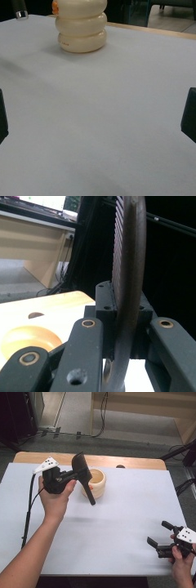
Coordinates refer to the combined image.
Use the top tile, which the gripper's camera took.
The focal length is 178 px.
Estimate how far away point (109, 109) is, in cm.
21.4
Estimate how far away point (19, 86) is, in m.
0.273
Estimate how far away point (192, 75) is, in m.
0.257
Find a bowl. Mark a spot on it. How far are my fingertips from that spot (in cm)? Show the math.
Where the fingertips would meet: at (95, 108), depth ≈ 11.2 cm
Bowl: at (82, 24), depth ≈ 31.6 cm
Forward = object depth - fingertip depth = 31.6 - 11.2 = 20.4 cm
Right of the fingertips ≈ -0.6 cm
Down from the fingertips ≈ -13.7 cm
Total distance = √(forward² + right² + down²) = √(20.4² + (-0.6)² + (-13.7)²) = 24.6 cm
